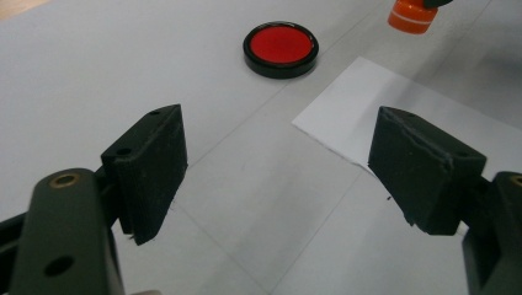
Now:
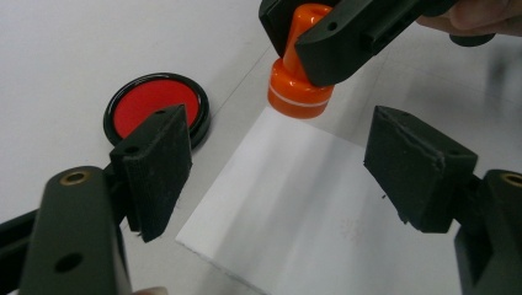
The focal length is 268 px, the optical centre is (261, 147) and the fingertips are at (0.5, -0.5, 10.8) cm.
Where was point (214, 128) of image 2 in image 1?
[319, 65]
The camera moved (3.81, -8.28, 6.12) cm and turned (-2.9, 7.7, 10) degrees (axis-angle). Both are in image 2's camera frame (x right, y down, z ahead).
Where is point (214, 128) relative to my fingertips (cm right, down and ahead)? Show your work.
In image 1: (319, 65)
Lens distortion: small
Corrected for the turn = (319, 65) rotated by (2.9, -7.7, -10) degrees = (267, 46)
Disparity in y = 46 − 128 = -82 px
Pixels from centre = 46 − 147 = -101 px
Depth = (focal length × move down − pixels from centre × move ahead) ÷ disparity = (268 × (-8.28) − (-101) × 6.12) ÷ (-82) = (-2219.04 − (-618.12)) ÷ (-82) = -1600.92 ÷ (-82) = 19.5 cm
Right of the camera = (x − centre x) × depth ÷ focal length = (214 − 261) × 19.5 ÷ 268 = -3.4 cm
Down from the camera = (y − centre y) × depth ÷ focal length = (128 − 147) × 19.5 ÷ 268 = -1.4 cm
From the fingertips = (right, down, depth) − fingertips = (-3.4, -1.4, 19.5) − (0.5, -0.5, 10.8) = (-3.9, -0.9, 8.7) cm
Would closing now pinch that exact spot? no
